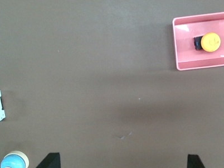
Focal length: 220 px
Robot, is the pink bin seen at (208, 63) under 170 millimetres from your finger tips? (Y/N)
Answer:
N
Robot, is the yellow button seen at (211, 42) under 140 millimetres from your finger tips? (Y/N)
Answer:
N
